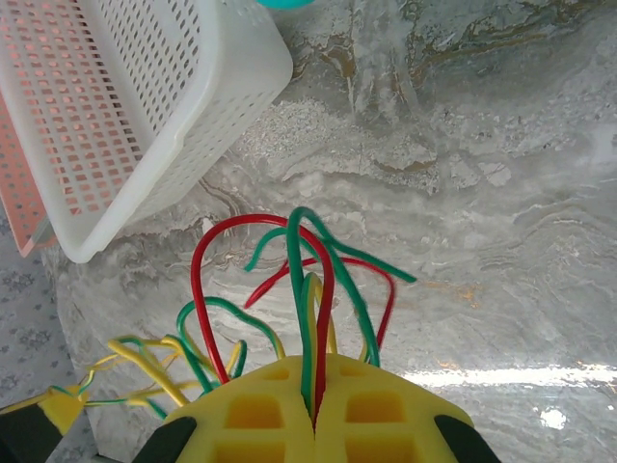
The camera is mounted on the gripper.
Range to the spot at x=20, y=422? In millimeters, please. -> 303 mm
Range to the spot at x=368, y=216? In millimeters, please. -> 250 mm
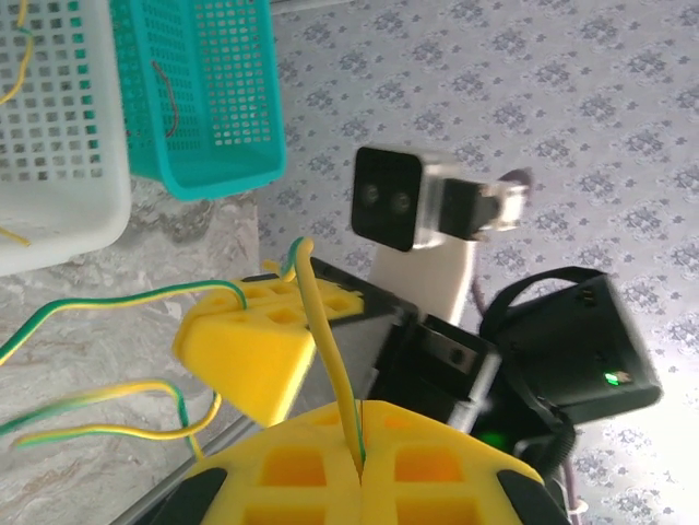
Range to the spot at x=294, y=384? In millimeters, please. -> 130 mm
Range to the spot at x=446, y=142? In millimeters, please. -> 724 mm
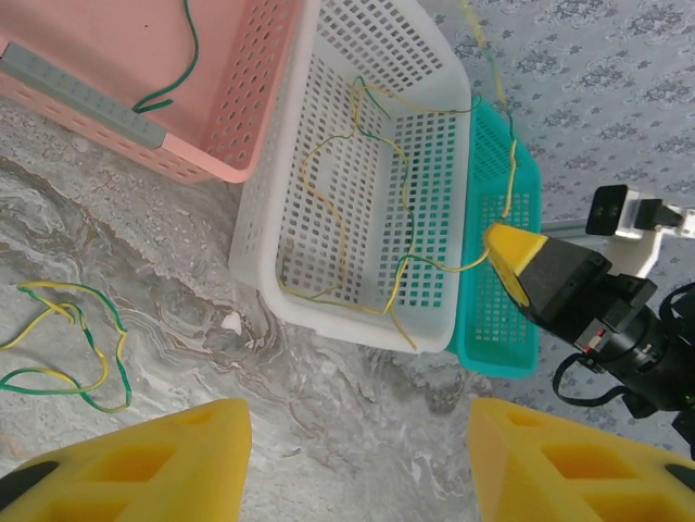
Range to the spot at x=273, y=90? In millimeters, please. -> 318 mm
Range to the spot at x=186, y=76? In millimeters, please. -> 350 mm
